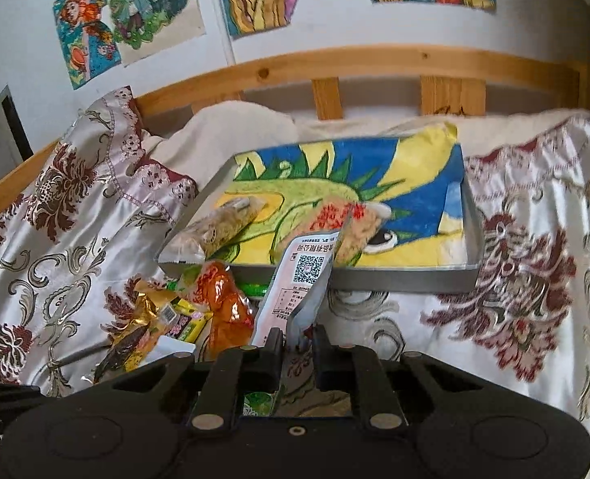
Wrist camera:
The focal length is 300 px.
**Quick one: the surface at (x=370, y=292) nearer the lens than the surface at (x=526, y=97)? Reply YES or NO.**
YES

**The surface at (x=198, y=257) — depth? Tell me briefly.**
Roughly 0.29 m.

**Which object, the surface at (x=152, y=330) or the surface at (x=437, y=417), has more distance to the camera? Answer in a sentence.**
The surface at (x=152, y=330), it's more distant.

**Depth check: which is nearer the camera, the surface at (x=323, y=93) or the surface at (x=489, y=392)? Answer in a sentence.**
The surface at (x=489, y=392) is closer.

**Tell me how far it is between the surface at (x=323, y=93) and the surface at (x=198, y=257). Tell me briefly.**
Best guess: 0.37 m.

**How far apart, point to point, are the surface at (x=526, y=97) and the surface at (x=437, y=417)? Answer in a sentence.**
The distance is about 0.58 m.

